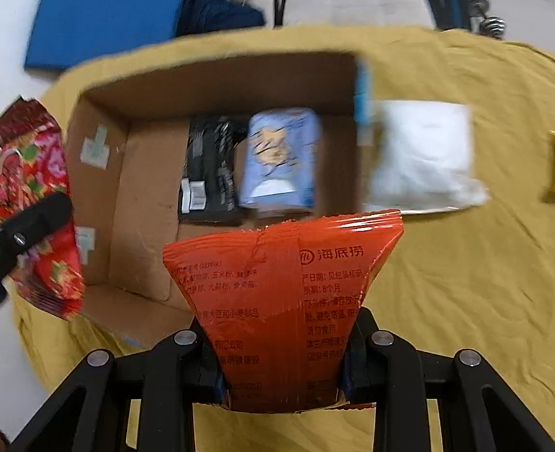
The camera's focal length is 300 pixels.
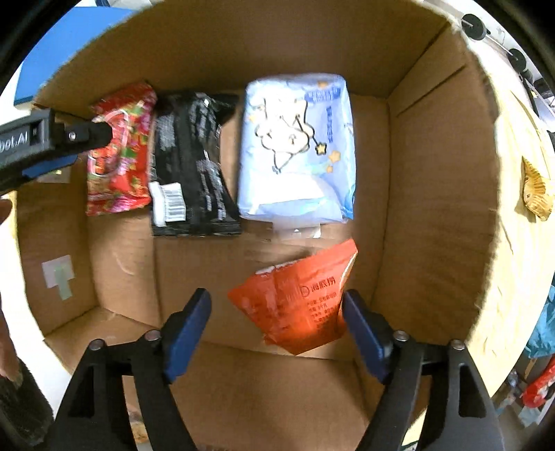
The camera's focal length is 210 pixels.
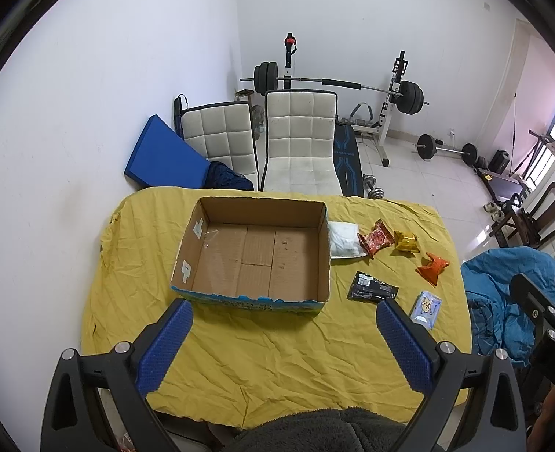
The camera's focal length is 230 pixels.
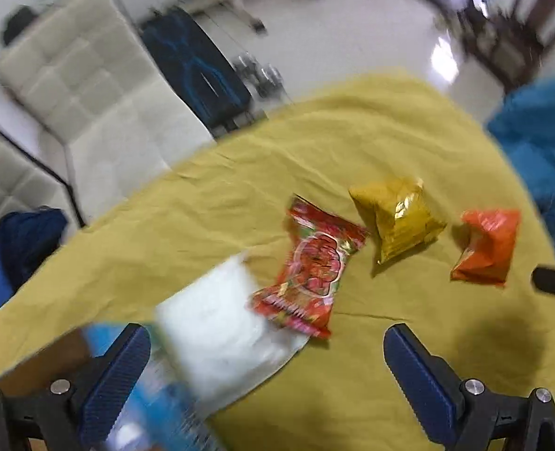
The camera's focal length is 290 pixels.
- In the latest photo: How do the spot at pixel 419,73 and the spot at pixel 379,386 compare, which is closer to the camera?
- the spot at pixel 379,386
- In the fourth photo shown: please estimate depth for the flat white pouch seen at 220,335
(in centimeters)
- 25.1 cm
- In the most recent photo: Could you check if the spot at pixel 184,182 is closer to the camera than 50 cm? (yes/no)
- yes
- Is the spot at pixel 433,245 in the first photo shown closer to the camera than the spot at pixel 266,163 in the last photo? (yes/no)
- yes
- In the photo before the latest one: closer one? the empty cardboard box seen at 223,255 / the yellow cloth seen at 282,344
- the yellow cloth
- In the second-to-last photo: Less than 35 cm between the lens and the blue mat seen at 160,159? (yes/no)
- no
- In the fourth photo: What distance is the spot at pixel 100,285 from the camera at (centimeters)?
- 30.3 cm
